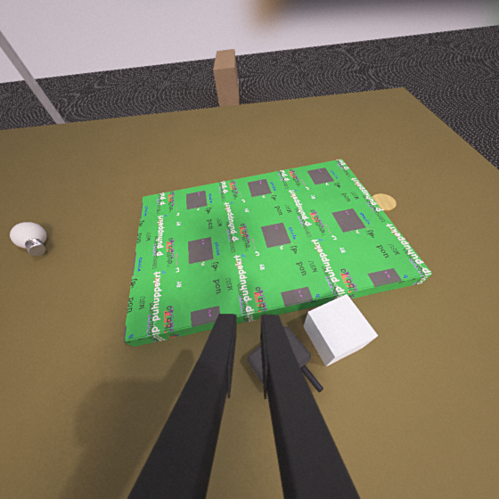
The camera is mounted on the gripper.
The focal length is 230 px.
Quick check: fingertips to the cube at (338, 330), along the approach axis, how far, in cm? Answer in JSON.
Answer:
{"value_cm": 5.0}
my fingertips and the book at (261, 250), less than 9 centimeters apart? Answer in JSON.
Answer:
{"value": false}
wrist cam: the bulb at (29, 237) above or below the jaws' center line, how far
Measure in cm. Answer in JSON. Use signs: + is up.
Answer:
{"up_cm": 1.0}
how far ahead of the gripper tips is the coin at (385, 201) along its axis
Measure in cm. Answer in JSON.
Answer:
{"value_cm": 17.4}
